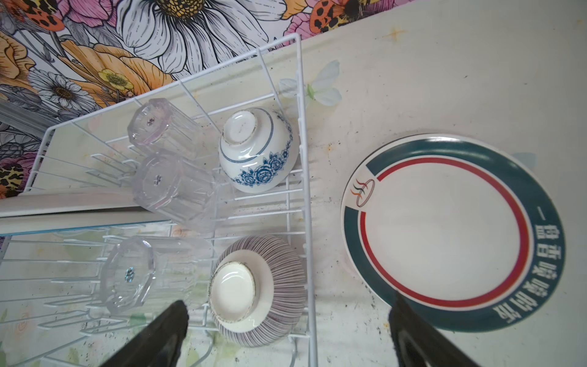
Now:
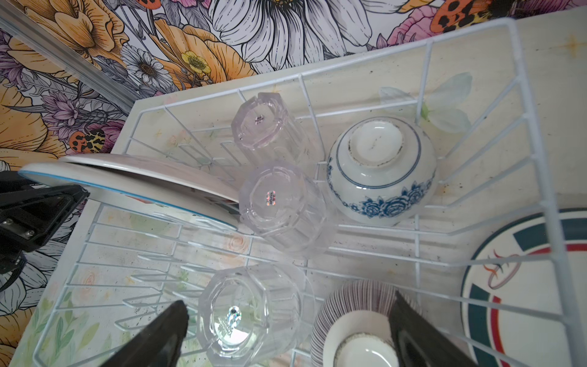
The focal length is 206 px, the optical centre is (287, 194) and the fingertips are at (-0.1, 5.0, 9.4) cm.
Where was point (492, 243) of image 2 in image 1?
[355, 175]
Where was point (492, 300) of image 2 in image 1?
[360, 215]
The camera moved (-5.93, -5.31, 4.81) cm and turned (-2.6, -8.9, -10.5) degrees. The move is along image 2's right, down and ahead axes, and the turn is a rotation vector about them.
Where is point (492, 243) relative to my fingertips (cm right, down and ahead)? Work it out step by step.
In image 1: (355, 175)
Lens distortion: small
Corrected for the turn = (355, 175) rotated by (2.6, 8.9, 10.5) degrees = (396, 181)
Disparity in x = 396 − 492 = -96 px
Pixels from centre = 396 − 287 = 109 px
Depth = (focal length × move right − pixels from centre × move ahead) ÷ disparity = (206 × (-5.93) − 109 × 4.81) ÷ (-96) = (-1221.58 − 524.29) ÷ (-96) = -1745.87 ÷ (-96) = 18.2 cm
Right of the camera ≈ 18.2 cm
Down from the camera ≈ 4.0 cm
From the fingertips = (right, down, depth) − fingertips = (18.2, 4.0, 18.2) − (-0.1, 5.0, 9.4) = (18.3, -1.0, 8.8) cm
Between the fingers? no
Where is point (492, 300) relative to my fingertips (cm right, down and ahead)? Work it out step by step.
In image 1: (360, 215)
Lens distortion: small
Corrected for the turn = (360, 215) rotated by (2.6, 8.9, 10.5) degrees = (393, 224)
Disparity in x = 393 − 492 = -99 px
Pixels from centre = 393 − 287 = 106 px
Depth = (focal length × move right − pixels from centre × move ahead) ÷ disparity = (206 × (-5.93) − 106 × 4.81) ÷ (-99) = (-1221.58 − 509.86) ÷ (-99) = -1731.44 ÷ (-99) = 17.5 cm
Right of the camera ≈ 17.5 cm
Down from the camera ≈ 8.4 cm
From the fingertips = (right, down, depth) − fingertips = (17.5, 8.4, 17.5) − (-0.1, 5.0, 9.4) = (17.6, 3.4, 8.1) cm
Between the fingers? no
